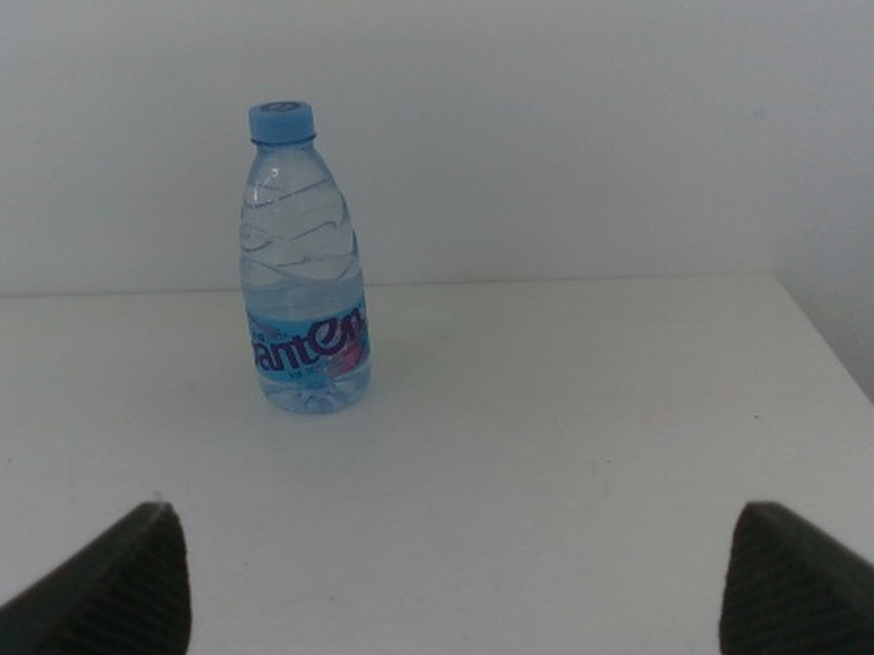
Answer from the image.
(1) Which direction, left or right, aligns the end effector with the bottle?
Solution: Left.
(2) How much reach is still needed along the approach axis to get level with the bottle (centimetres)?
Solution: Around 34 cm.
